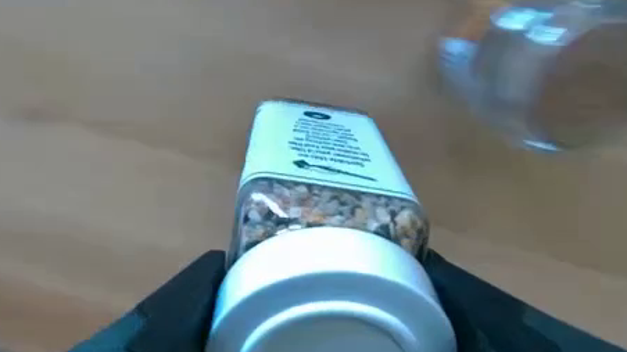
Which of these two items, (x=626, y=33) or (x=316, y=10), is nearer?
(x=626, y=33)

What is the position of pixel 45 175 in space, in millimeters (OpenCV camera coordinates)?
(-113, 0, 179)

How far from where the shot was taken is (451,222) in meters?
0.186

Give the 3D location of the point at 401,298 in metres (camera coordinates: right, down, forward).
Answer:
(0.014, 0.019, 0.072)

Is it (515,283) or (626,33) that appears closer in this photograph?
(626,33)

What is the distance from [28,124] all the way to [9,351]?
134mm

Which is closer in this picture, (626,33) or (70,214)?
(626,33)

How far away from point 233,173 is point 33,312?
5.17 inches

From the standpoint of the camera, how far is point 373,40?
0.517ft

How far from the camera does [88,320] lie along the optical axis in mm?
211

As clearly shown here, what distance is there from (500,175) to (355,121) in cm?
6.9

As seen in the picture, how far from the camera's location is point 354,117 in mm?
148

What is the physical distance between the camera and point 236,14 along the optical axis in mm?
154

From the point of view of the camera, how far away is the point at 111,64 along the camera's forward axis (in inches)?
6.34

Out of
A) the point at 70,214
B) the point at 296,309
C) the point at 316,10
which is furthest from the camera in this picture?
the point at 70,214

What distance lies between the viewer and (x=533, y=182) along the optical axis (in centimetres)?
17.8

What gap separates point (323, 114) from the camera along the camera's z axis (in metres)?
0.147

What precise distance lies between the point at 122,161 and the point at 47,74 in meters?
0.042

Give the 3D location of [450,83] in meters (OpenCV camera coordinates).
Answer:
(0.047, -0.032, 0.163)

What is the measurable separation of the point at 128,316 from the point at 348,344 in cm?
3.6

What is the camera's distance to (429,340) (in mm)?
74

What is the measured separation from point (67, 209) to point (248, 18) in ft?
0.372

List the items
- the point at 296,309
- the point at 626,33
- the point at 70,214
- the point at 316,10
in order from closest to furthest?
the point at 296,309, the point at 626,33, the point at 316,10, the point at 70,214
